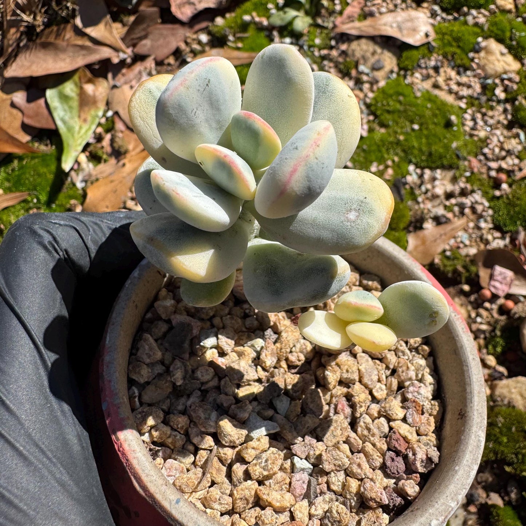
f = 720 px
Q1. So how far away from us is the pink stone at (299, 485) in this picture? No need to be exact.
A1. I'd say 174 mm.

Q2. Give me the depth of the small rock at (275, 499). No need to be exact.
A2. That's 169 mm.

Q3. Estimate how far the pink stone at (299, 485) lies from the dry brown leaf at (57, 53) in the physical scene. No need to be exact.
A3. Roughly 182 mm.

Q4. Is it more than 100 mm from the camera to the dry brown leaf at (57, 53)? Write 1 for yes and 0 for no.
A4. 1

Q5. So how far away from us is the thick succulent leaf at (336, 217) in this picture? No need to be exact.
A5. Roughly 137 mm.

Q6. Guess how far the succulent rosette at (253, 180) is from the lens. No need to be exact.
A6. Close to 139 mm.

